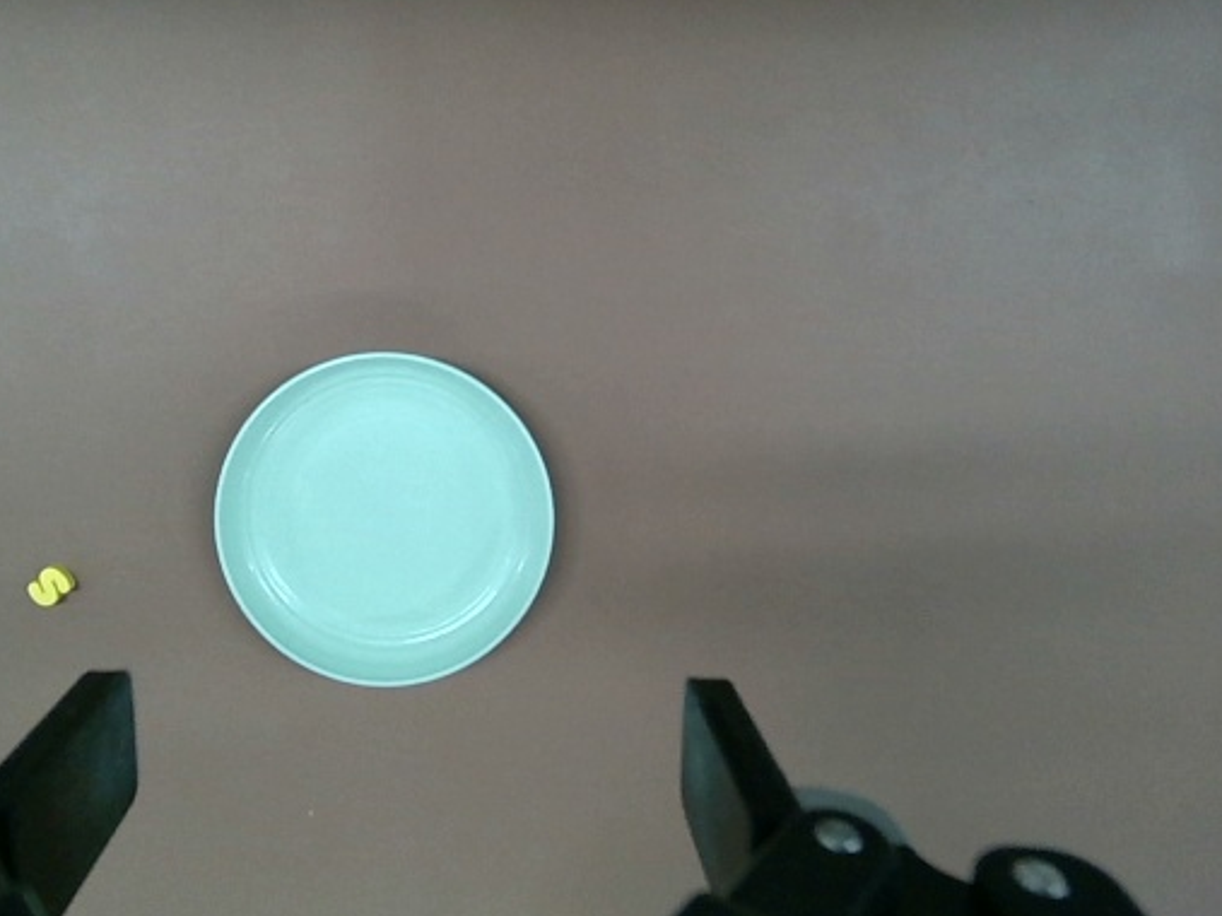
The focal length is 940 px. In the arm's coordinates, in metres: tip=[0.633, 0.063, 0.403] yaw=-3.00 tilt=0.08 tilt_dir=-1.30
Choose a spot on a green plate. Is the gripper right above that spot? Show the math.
Green plate: at (384, 519)
Where the gripper would land: (461, 434)
Gap right in the picture ~ -0.048 m
Gap up in the picture ~ -0.052 m
Picture right, in the arm's axes = (cos(yaw), sin(yaw)) = (cos(-3.00), sin(-3.00)) = (-0.990, -0.141)
Picture up, in the arm's axes = (-sin(yaw), cos(yaw)) = (0.141, -0.990)
Move = gap right * picture right + gap up * picture up = -0.048 * (-0.990, -0.141) + (-0.052) * (0.141, -0.990) = (0.040, 0.058) m
Target = tip + move = (0.633, 0.063) + (0.040, 0.058) = (0.673, 0.121) m
Distance to move = sqrt(0.040**2 + 0.058**2) = 0.070 m
Lined up (within 0.02 m)? 0.070 >= 0.02, so no
